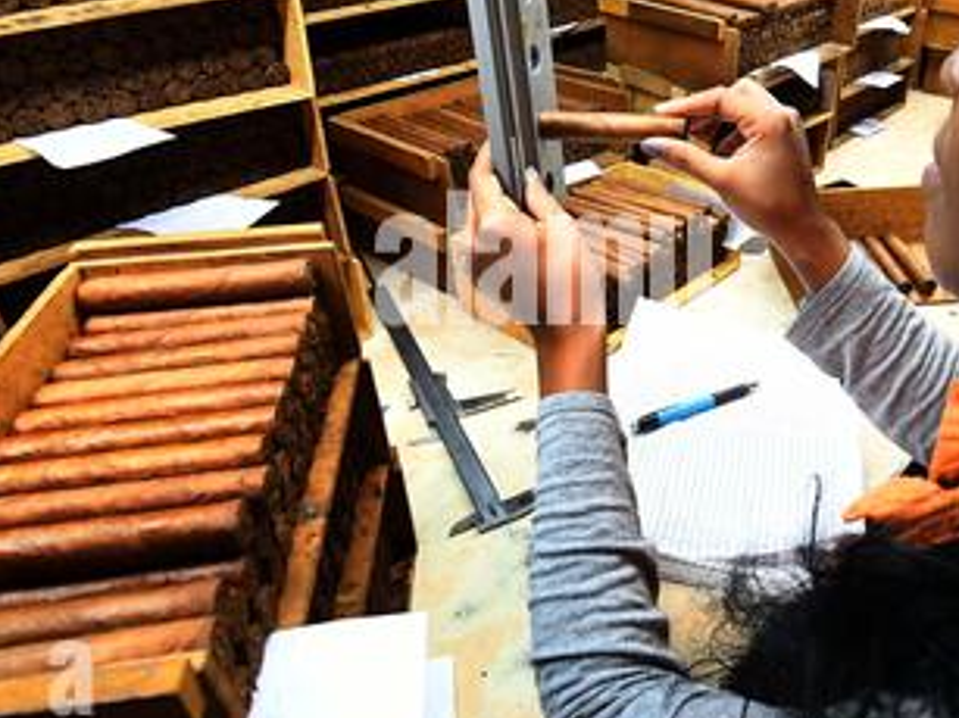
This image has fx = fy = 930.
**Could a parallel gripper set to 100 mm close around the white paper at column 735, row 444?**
No.

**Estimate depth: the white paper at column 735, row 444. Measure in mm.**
666 mm.

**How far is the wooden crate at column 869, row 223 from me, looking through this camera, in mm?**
948 mm.

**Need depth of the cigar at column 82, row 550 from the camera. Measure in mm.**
429 mm.

